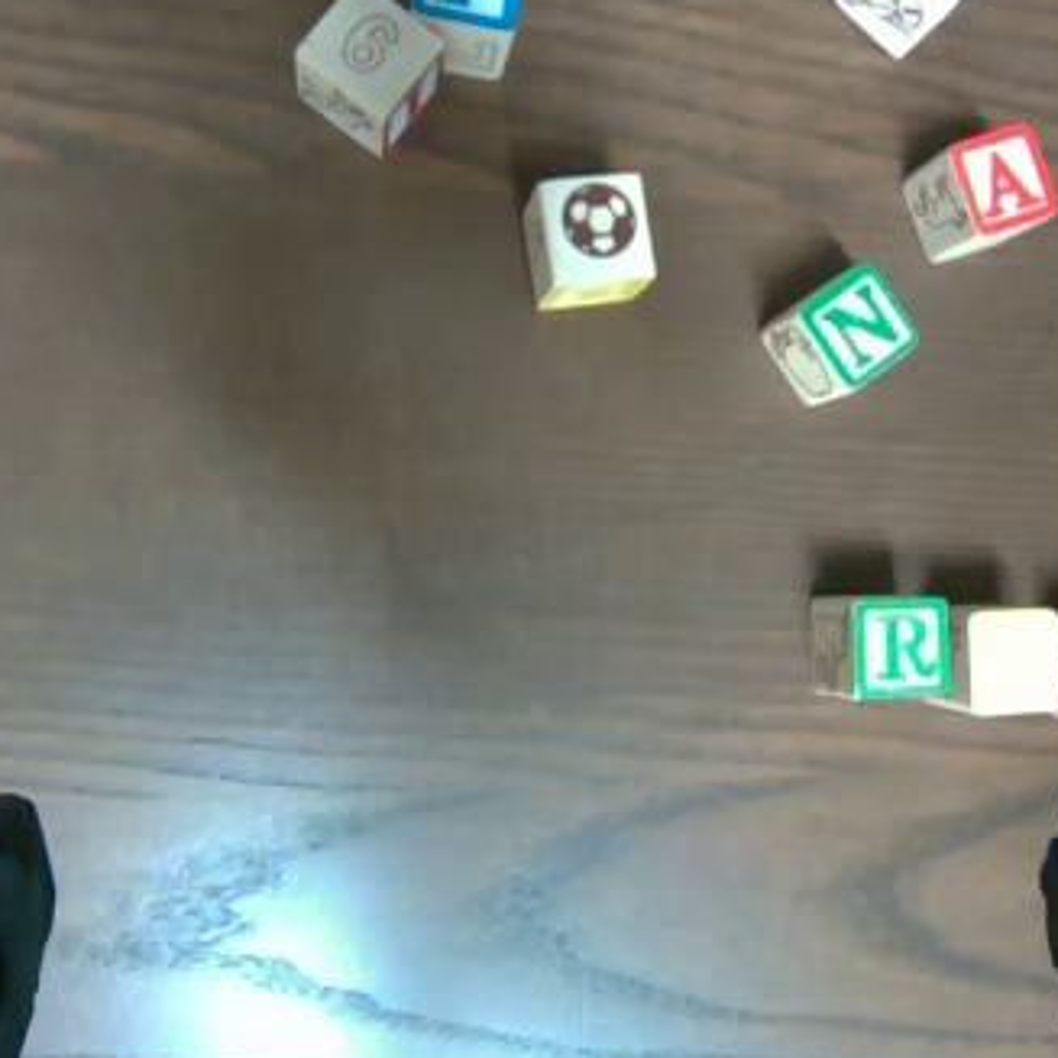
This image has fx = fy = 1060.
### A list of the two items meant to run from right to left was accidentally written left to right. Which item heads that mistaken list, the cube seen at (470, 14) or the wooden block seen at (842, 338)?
the cube

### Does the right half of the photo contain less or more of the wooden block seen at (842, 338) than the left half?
more

